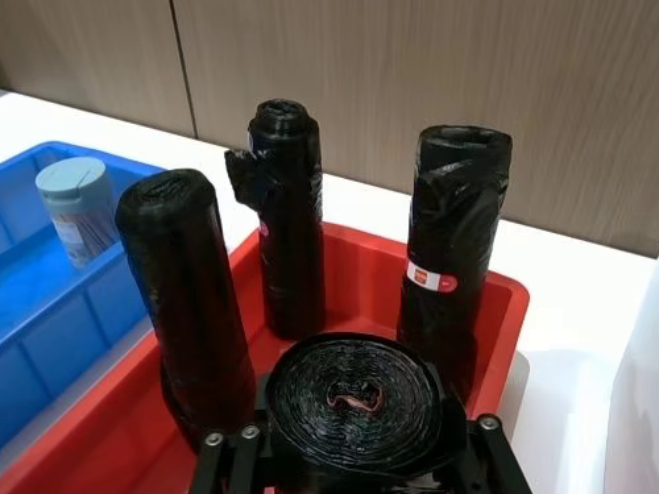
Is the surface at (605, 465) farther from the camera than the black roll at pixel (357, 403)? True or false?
True
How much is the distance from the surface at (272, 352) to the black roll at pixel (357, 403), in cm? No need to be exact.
Approx. 23 centimetres
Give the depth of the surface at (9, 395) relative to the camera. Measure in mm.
Approx. 297 millimetres
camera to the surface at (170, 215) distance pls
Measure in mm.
Approx. 204 millimetres
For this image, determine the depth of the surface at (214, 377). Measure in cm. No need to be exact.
Approx. 26 centimetres
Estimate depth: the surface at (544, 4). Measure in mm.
Approx. 361 millimetres
